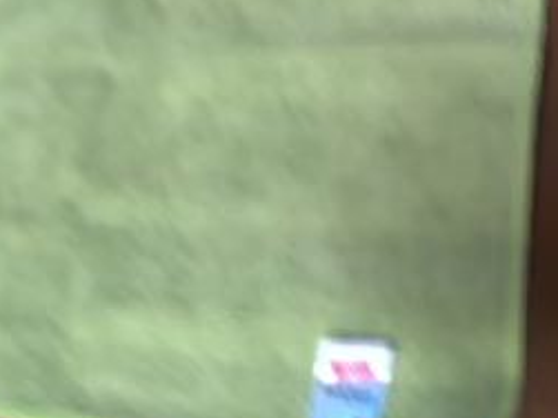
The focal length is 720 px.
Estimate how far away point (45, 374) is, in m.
0.245
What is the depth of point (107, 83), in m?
0.268
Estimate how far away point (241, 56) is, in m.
0.255
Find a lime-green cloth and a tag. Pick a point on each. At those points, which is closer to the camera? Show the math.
Lime-green cloth: at (134, 147), depth ≈ 25.8 cm
Tag: at (345, 401), depth ≈ 21.7 cm
Compare the depths: 21.7 < 25.8
Closer: tag
